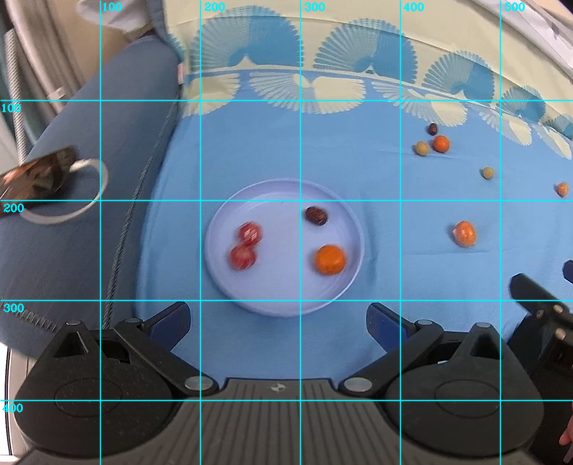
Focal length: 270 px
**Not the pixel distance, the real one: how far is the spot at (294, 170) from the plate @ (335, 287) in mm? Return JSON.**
{"value_mm": 208}

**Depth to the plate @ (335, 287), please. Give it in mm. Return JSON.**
{"value_mm": 313}

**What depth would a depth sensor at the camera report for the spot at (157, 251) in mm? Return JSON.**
{"value_mm": 334}

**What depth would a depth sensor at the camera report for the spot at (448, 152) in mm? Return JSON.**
{"value_mm": 466}

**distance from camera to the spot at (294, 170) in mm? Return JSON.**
{"value_mm": 431}

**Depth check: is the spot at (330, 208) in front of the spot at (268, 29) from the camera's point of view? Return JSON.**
{"value": true}

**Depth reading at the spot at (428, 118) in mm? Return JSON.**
{"value_mm": 523}

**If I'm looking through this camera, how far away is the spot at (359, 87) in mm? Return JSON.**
{"value_mm": 566}

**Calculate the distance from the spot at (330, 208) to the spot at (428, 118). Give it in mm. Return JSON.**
{"value_mm": 382}

